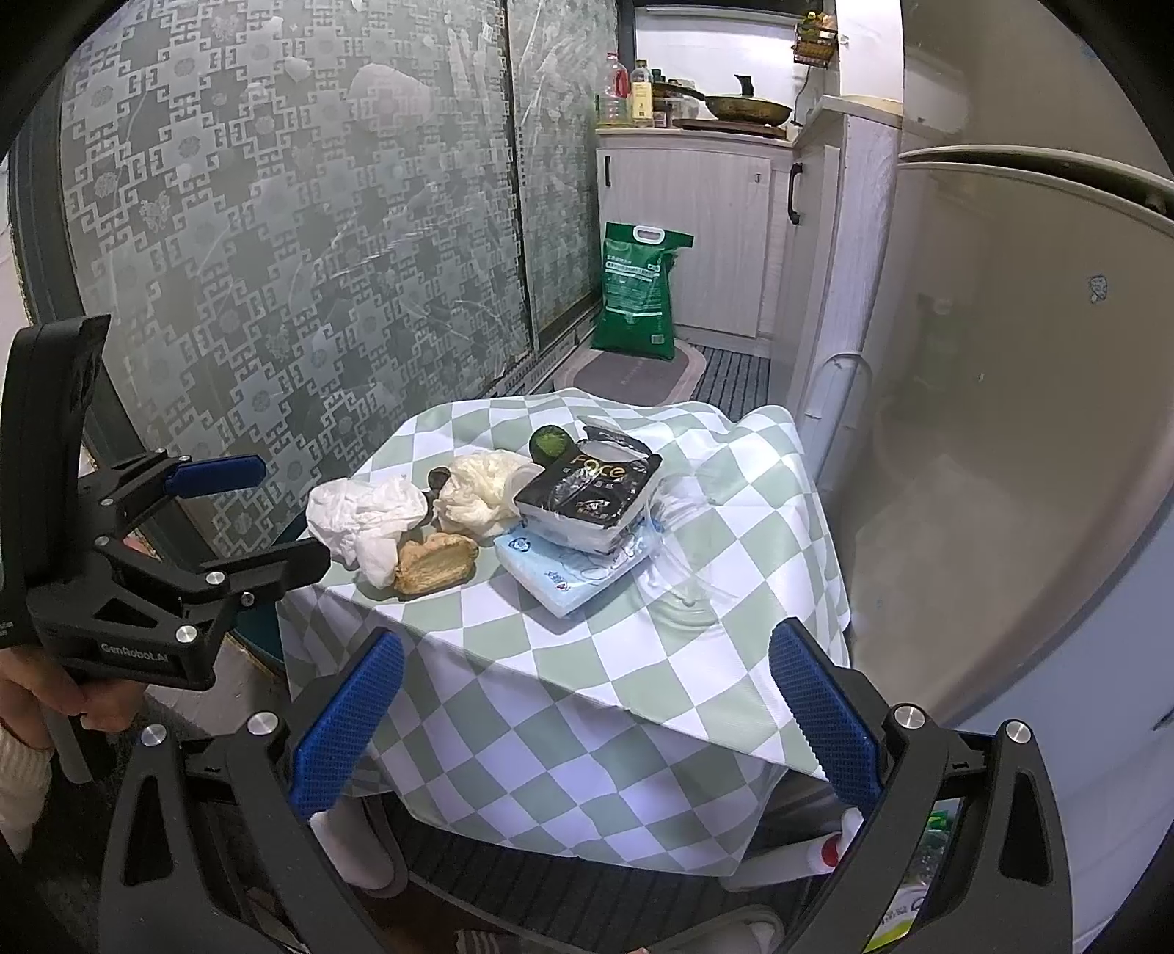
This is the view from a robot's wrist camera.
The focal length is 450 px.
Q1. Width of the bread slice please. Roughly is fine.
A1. Approx. 27 mm.

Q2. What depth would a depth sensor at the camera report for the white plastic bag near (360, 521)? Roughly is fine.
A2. Approx. 234 mm.

